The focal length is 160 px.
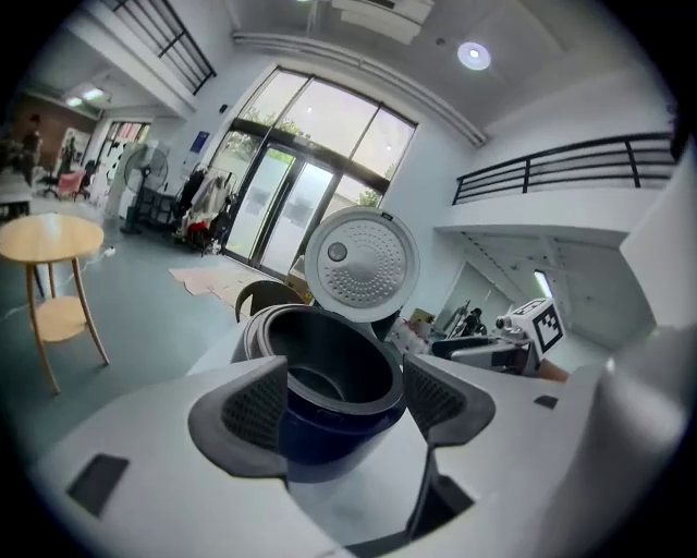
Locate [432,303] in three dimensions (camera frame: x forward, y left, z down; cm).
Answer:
(406.7, -224.2, 69.2)

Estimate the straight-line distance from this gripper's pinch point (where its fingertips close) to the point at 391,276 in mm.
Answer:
340

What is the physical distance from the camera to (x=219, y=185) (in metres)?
2.552

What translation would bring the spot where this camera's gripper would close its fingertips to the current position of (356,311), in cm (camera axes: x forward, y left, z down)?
(31.4, -1.6, 3.5)

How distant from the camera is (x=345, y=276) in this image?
0.421m

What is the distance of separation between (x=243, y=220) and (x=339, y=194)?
2207mm

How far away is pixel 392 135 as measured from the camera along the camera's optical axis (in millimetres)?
3330

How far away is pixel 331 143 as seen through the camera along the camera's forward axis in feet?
10.431

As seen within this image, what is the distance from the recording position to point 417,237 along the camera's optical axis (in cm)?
364.4

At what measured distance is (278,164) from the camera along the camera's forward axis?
10.145ft

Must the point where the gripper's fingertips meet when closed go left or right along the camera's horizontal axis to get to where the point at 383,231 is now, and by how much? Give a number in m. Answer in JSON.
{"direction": "right", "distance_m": 0.085}

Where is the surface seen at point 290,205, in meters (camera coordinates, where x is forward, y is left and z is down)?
(3.337, 1.239, -1.557)

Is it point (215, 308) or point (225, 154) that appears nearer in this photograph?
point (215, 308)

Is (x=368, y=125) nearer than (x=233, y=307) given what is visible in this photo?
No

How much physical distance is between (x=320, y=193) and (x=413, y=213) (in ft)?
6.960

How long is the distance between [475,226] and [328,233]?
3.132 meters

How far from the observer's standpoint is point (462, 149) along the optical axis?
10.925ft

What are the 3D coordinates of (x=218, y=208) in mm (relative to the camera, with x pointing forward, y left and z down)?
(2724, 2606, -1386)

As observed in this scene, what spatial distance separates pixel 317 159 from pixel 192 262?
10.615 feet

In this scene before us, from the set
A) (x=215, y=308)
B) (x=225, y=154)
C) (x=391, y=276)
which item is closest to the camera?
(x=391, y=276)

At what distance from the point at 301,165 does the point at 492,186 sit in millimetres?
4060

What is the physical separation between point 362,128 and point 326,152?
1153 mm

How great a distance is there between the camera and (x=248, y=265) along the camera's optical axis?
3412 millimetres

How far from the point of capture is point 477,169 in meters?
3.069

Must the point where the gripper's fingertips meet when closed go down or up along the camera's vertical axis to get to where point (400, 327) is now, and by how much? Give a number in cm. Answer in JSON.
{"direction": "down", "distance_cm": 99.5}

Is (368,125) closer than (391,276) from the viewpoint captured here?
No

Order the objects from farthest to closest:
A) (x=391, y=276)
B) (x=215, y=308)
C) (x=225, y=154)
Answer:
(x=225, y=154) → (x=215, y=308) → (x=391, y=276)
